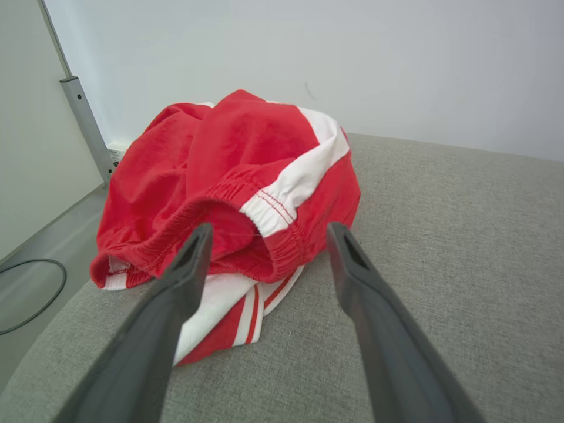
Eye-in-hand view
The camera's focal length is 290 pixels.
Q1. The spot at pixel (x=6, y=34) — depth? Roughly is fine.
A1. About 59 cm

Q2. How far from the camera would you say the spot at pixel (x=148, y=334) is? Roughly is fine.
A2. About 6 cm

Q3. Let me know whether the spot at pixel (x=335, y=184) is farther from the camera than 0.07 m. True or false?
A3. True

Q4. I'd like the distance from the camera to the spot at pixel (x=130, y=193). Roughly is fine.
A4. About 21 cm

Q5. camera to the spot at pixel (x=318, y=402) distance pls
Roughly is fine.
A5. About 14 cm

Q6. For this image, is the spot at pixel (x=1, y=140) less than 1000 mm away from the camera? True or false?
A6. True

